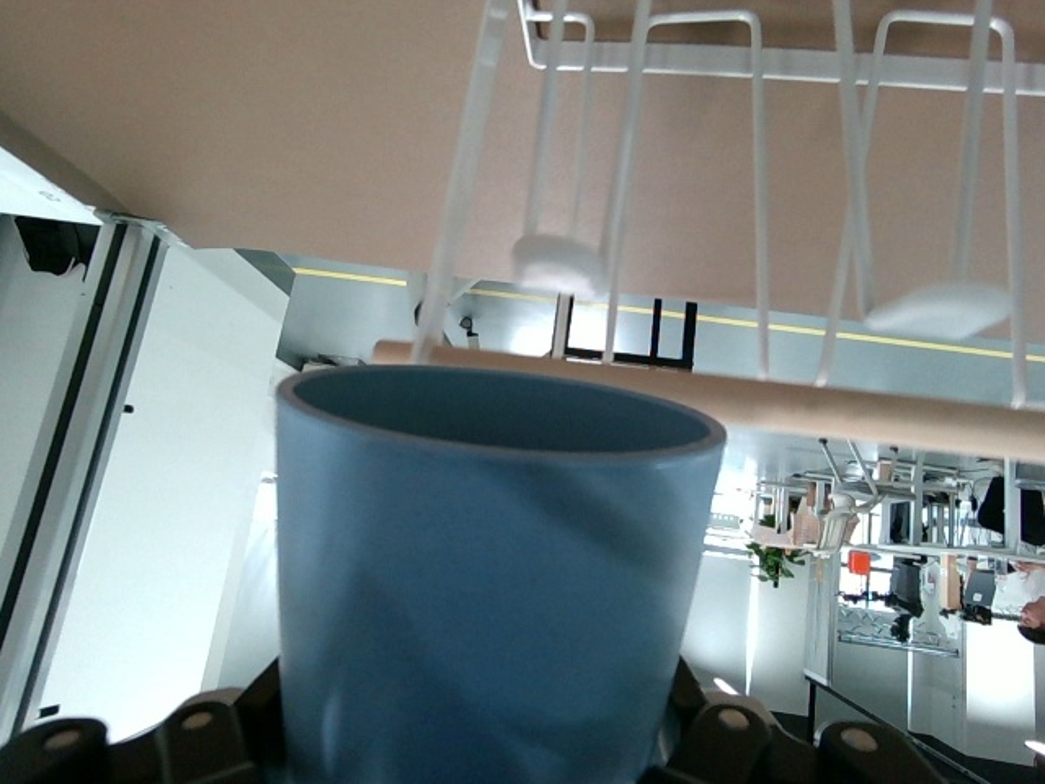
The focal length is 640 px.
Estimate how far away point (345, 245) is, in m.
0.53
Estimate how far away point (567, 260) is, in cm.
14.5
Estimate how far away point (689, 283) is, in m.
0.50
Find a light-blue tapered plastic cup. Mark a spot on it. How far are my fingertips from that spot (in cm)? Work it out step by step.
Where the fingertips would meet: at (487, 638), depth ≈ 16.4 cm
Light-blue tapered plastic cup: at (492, 570), depth ≈ 8.0 cm
Ahead = object depth − fingertip depth = 8.0 − 16.4 = -8.4 cm
Right of the fingertips ≈ 0.6 cm
Down from the fingertips ≈ -4.1 cm
Straight-line distance = √(ahead² + right² + down²) = √((-8.4)² + 0.6² + (-4.1)²) = 9.4 cm
